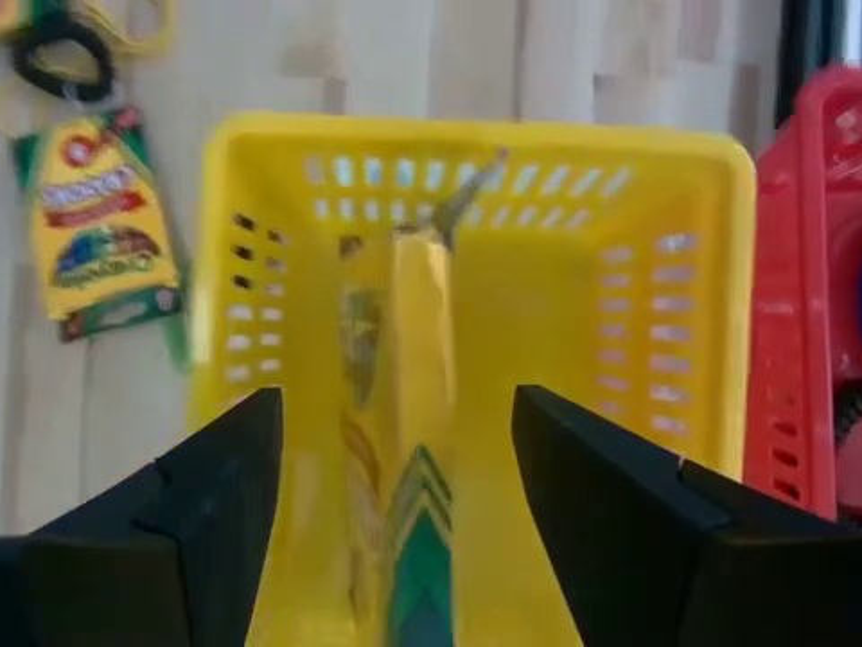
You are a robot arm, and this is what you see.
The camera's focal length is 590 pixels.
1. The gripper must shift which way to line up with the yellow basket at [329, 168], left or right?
Left
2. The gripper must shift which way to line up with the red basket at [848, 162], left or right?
Right
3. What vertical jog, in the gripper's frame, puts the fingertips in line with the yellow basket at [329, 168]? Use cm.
Up: 4.2 centimeters
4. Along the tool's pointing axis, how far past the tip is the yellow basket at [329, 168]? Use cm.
4.4 centimeters
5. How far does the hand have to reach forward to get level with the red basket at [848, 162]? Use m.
0.058 meters
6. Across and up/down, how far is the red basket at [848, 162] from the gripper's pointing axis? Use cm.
Right: 11.6 centimeters, then up: 4.2 centimeters
